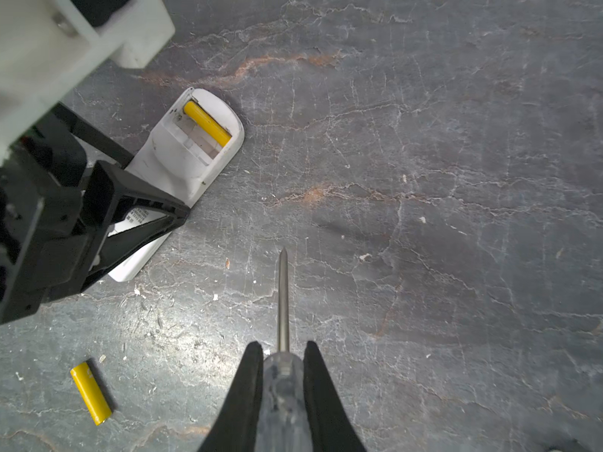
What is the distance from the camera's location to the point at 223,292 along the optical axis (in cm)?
18.9

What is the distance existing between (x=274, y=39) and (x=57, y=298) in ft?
0.705

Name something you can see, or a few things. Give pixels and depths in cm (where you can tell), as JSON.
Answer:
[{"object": "remote", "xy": [198, 156], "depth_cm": 18.0}, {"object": "screwdriver", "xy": [283, 298]}]

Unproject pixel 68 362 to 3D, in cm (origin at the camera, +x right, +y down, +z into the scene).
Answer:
(-18.6, 10.1, 19.2)

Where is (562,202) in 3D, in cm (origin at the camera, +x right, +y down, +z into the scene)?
(17.3, -1.5, 18.1)

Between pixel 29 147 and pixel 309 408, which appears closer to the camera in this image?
pixel 309 408

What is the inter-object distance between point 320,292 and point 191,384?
11.5 centimetres

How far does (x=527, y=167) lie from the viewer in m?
0.184

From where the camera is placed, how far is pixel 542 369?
176 millimetres

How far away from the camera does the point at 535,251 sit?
0.180m

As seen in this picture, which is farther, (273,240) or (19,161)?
(273,240)

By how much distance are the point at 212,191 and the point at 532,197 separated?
0.226m

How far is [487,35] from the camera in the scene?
0.626 feet

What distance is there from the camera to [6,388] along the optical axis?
0.193 metres

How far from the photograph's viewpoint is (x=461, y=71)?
19.0 cm

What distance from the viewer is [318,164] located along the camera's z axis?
0.628 feet

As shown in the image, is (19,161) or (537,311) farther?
(537,311)

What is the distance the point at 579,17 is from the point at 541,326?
20.3cm
